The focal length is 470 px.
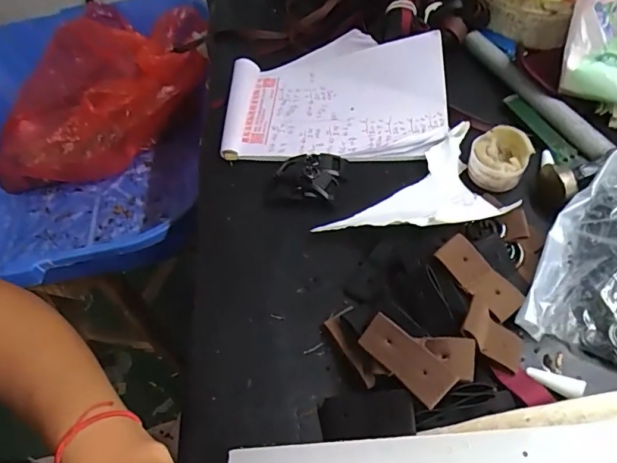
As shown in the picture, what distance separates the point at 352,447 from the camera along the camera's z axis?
26.4cm

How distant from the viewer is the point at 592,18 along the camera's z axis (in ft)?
1.305

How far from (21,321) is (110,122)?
622mm

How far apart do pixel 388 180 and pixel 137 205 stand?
0.539m

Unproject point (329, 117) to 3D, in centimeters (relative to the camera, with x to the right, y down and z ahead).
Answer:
(2.2, -11.5, 47.7)

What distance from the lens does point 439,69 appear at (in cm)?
44.4

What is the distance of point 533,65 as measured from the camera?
19.61 inches

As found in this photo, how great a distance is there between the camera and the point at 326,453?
26.4 centimetres

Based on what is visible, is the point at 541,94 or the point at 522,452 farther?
the point at 541,94

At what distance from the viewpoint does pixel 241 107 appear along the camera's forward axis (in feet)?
1.620

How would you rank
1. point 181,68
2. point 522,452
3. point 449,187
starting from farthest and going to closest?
point 181,68
point 449,187
point 522,452

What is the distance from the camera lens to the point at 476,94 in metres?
0.472

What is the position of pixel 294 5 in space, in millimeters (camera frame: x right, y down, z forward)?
(-19, -295, 619)

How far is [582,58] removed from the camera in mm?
415

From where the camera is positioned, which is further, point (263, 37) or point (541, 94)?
point (263, 37)

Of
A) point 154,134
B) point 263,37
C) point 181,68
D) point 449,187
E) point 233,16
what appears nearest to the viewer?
point 449,187

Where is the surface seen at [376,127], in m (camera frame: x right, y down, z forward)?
(0.066, -0.101, 0.459)

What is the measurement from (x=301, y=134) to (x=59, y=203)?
0.597 m

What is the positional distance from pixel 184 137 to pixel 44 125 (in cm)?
26.7

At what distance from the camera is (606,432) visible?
25.1 cm

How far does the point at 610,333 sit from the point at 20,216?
0.892 meters

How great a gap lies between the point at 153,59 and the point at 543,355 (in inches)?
28.15
